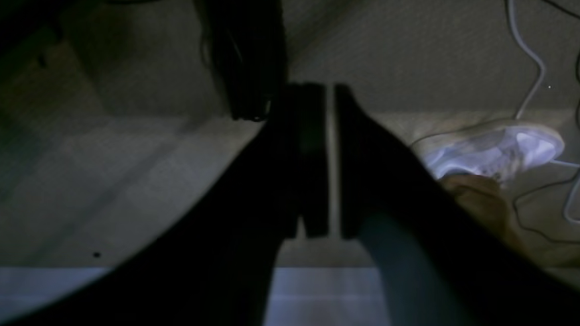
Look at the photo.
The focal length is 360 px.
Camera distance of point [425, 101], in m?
~0.720 m

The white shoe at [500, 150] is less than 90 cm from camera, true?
yes

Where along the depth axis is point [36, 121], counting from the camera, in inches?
~32.8 in

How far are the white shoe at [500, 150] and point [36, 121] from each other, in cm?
~98.6 cm

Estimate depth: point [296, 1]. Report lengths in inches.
~23.7 in

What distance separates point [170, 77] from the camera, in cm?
~73.2 cm

